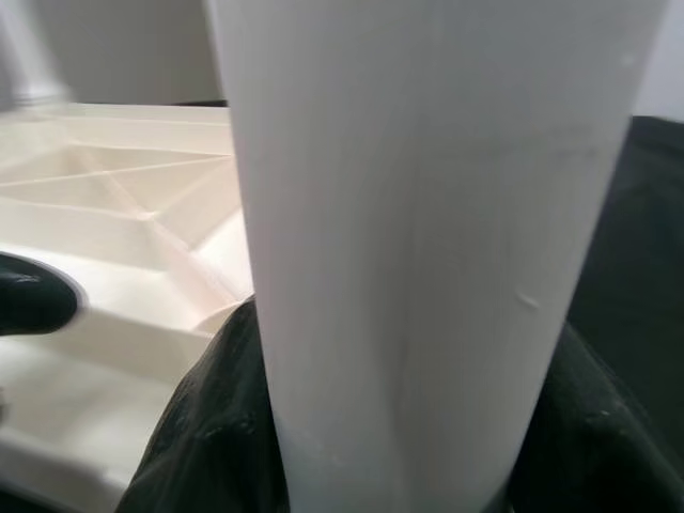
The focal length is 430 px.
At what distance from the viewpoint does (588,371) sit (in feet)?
0.195

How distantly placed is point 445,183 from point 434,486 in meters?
0.039

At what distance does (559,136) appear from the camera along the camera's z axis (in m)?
0.050

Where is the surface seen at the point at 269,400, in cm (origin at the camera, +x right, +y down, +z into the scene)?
(-1.0, 2.1, 6.1)

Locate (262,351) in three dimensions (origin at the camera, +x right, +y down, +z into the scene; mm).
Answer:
(-12, 14, 63)

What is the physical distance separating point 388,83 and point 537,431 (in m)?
0.049

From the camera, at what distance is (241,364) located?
61 mm

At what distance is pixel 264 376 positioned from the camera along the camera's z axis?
6.1cm

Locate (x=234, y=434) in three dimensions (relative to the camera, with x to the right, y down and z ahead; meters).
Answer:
(-0.014, 0.023, 0.055)

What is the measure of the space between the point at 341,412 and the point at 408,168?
3.2 cm

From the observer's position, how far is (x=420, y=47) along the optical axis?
0.045 metres

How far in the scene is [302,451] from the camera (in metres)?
0.060

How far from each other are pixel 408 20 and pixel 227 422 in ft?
0.170

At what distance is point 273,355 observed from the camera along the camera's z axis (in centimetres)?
6.0

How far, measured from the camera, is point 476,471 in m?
0.057

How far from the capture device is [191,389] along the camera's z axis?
0.061m

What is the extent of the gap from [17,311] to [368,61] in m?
0.119
